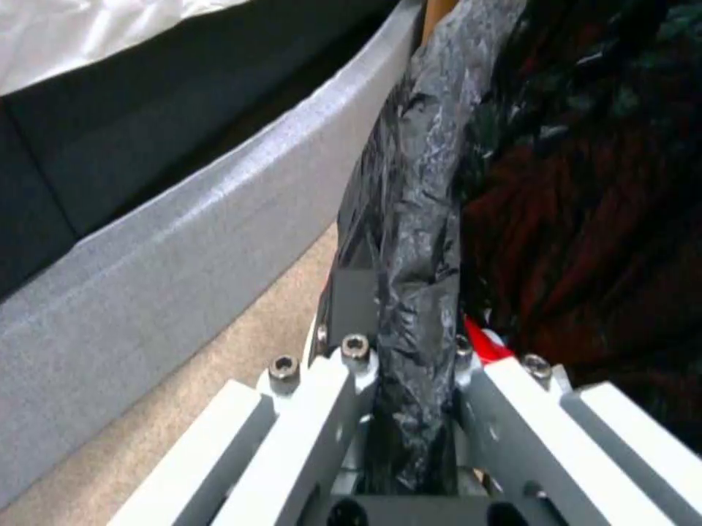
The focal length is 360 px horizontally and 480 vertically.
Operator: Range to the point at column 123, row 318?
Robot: around 39.7 cm
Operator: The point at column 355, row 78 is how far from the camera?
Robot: around 59.9 cm
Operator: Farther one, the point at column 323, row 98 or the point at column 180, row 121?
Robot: the point at column 323, row 98
